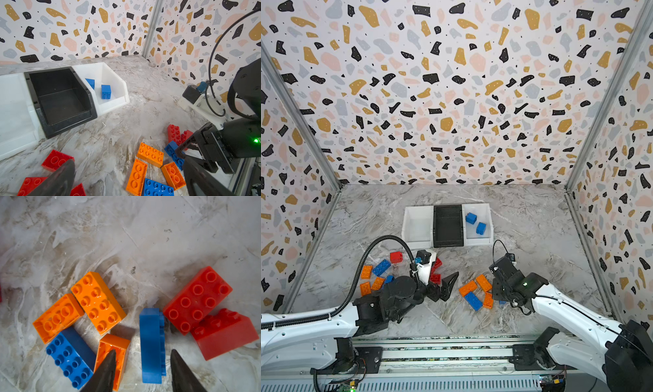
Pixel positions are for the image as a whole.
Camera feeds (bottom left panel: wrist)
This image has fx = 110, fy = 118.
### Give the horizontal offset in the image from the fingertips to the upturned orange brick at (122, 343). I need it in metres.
0.023 left

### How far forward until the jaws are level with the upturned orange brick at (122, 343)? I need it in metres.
0.029

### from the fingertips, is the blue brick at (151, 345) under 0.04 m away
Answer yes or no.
Yes

